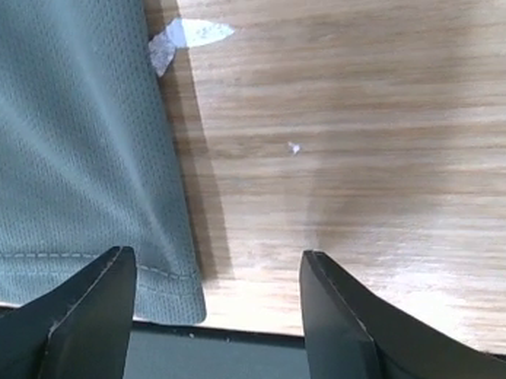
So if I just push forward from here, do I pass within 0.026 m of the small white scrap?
No
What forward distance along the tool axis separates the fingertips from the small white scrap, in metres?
~0.032 m
